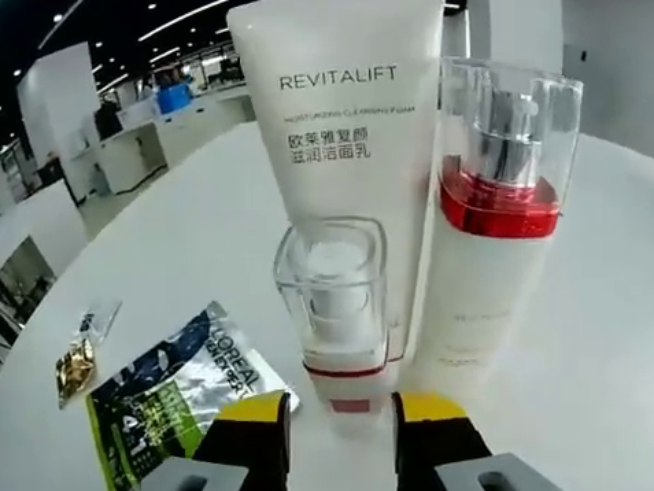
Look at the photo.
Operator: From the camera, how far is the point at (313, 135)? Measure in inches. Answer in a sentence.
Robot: The point at (313, 135) is at a depth of 3.1 inches.
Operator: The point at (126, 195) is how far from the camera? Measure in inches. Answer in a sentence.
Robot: The point at (126, 195) sits 111.3 inches from the camera.
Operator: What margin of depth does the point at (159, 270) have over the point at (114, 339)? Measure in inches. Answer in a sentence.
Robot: The depth gap between the point at (114, 339) and the farther point at (159, 270) is 2.9 inches.
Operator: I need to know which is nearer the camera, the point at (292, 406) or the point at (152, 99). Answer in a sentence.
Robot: Of the point at (152, 99) and the point at (292, 406), the one nearer the lens is the point at (292, 406).
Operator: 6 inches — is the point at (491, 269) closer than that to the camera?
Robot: yes
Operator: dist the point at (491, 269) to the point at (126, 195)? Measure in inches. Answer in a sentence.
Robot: The real-world distance between the point at (491, 269) and the point at (126, 195) is approximately 146.6 inches.
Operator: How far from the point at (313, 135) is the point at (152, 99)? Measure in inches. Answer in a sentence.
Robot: As the crow flies, the point at (152, 99) to the point at (313, 135) is 132.6 inches.
